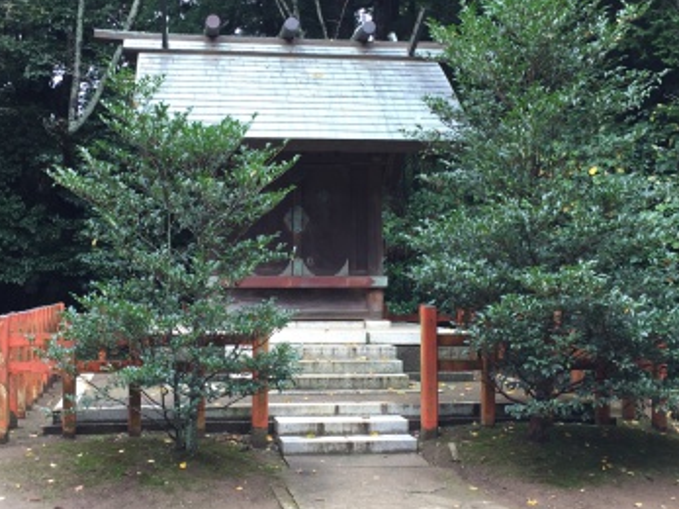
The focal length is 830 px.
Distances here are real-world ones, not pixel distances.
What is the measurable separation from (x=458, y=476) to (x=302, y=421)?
1644 millimetres

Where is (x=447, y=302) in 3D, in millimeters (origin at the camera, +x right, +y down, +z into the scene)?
(1040, 466, 8162)

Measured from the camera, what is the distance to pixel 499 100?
28.7 feet

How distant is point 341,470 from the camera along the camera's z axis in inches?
295

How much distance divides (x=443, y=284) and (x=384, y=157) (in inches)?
194

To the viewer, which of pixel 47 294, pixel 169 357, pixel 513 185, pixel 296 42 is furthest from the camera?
pixel 47 294

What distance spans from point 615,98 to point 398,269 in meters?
5.70

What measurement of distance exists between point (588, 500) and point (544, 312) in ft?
5.17

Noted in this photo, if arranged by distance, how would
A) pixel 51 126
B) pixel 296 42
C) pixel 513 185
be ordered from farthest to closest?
pixel 51 126 > pixel 296 42 > pixel 513 185

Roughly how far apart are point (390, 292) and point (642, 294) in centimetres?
726

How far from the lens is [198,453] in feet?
24.5

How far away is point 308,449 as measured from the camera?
26.0ft

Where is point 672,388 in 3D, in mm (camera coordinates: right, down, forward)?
(2842, 1149, 7294)

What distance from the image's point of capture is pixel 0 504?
20.9ft

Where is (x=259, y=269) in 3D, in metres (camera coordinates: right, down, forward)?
(-1.22, 0.22, 12.55)

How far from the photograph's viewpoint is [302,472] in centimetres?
738

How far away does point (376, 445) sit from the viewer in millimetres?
8097

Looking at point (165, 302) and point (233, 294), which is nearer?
point (165, 302)

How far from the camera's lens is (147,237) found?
7313mm

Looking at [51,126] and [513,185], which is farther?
[51,126]

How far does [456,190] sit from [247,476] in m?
3.69

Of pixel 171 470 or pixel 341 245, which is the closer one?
pixel 171 470

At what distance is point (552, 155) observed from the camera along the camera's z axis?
26.2 feet
